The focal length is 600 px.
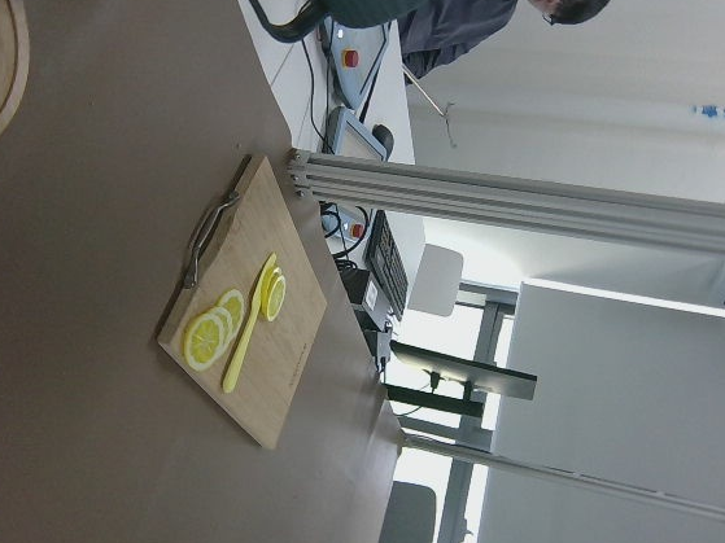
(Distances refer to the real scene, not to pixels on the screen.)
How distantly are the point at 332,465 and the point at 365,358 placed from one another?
0.228 metres

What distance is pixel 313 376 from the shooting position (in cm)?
98.0

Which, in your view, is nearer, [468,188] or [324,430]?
[468,188]

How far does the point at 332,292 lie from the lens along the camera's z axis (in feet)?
3.282

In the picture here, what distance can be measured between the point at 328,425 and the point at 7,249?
78.0 cm

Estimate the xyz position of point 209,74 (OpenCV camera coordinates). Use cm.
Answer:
(-14.5, -18.7, 57.4)

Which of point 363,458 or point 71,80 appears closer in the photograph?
point 71,80

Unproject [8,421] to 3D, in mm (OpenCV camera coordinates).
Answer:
(-246, 105, 413)

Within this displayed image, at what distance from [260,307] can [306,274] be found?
0.454 ft

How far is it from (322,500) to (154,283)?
0.729 meters

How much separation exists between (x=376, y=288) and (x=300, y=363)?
0.543 metres

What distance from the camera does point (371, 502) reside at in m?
1.523

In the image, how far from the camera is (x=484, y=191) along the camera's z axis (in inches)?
26.90

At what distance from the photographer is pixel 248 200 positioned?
651 millimetres

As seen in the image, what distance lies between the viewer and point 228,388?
0.661 m

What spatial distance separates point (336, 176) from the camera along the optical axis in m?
0.741

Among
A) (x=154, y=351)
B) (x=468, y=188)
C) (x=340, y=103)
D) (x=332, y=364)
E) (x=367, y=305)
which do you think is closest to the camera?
(x=154, y=351)

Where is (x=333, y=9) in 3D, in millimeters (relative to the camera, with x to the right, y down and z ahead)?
(-13, -122, 283)

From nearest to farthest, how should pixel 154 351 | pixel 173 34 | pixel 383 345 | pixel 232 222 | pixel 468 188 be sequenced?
1. pixel 173 34
2. pixel 154 351
3. pixel 232 222
4. pixel 468 188
5. pixel 383 345

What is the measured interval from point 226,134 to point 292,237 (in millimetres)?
193

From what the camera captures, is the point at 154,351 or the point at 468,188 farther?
the point at 468,188

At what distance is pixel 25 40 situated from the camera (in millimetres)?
370

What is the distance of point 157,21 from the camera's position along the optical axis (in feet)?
1.618
